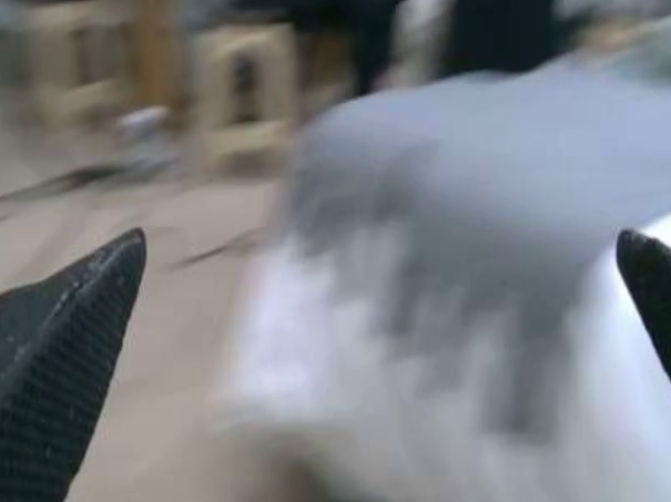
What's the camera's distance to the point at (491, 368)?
376 mm
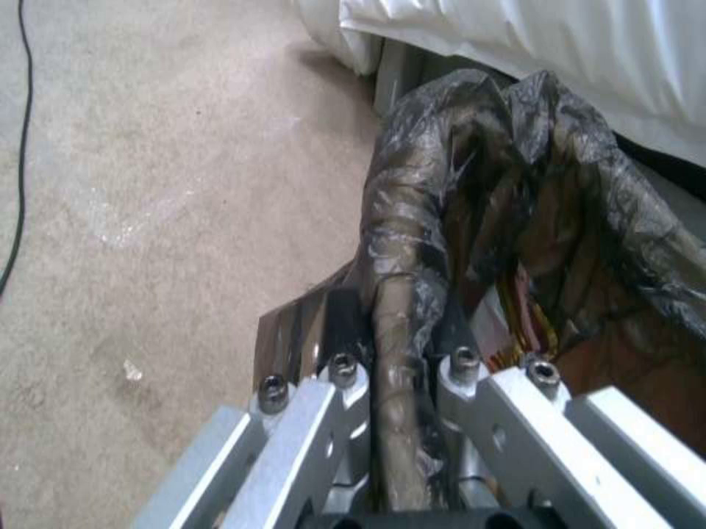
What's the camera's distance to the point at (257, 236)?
622 mm
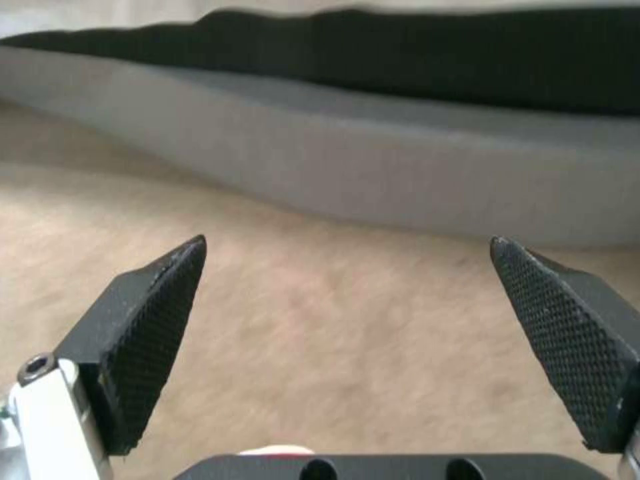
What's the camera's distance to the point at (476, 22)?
352 mm
